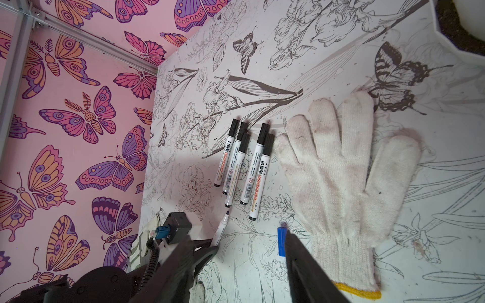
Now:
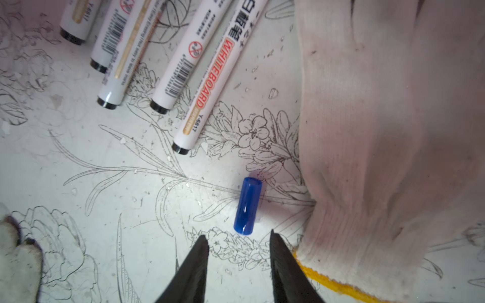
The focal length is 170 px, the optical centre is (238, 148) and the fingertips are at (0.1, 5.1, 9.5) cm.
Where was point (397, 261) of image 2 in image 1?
[357, 261]
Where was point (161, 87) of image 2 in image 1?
[242, 195]
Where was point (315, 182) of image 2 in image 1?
[305, 223]
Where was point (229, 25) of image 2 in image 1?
[258, 170]
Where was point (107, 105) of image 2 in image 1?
[227, 206]
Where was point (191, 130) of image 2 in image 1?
[254, 209]
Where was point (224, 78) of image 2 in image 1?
[262, 187]
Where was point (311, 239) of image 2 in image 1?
[314, 255]
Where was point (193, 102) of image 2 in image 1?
[253, 198]
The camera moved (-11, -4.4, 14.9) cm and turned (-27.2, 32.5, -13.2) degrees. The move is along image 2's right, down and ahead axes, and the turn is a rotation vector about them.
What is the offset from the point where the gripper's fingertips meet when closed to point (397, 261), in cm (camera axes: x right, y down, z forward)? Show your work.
Match in image 1: (357, 261)
Lens distortion: small
Corrected for the turn = (357, 261) rotated by (27.2, -32.5, 13.2) degrees = (225, 166)
Disparity in x = 225 − 397 = -172 px
Pixels from centre = 225 − 238 = -13 px
Depth = (focal length × move right − pixels from centre × move ahead) ÷ disparity = (170 × (-11) − (-13) × 14.9) ÷ (-172) = (-1870 − (-193.7)) ÷ (-172) = -1676.3 ÷ (-172) = 9.7 cm
Right of the camera ≈ 9.1 cm
Down from the camera ≈ 6.1 cm
Offset = (right, down, depth) − fingertips = (9.1, 6.1, 9.7) − (0.1, 5.1, 9.5) = (9.0, 1.0, 0.2) cm
If I closed now, would that point be between the fingertips? no
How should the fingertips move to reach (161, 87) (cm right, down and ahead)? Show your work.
Match in image 1: (242, 195)
Lens distortion: small
Corrected for the turn = (242, 195) rotated by (27.2, -32.5, 13.2) degrees = (132, 98)
Disparity in x = 132 − 161 = -29 px
Pixels from centre = 132 − 238 = -106 px
Depth = (focal length × move right − pixels from centre × move ahead) ÷ disparity = (170 × (-11) − (-106) × 14.9) ÷ (-29) = (-1870 − (-1579.4)) ÷ (-29) = -290.6 ÷ (-29) = 10.0 cm
Right of the camera ≈ -4.5 cm
Down from the camera ≈ -3.3 cm
Offset = (right, down, depth) − fingertips = (-4.5, -3.3, 10.0) − (0.1, 5.1, 9.5) = (-4.6, -8.4, 0.5) cm
If I closed now, would that point be between the fingertips? no
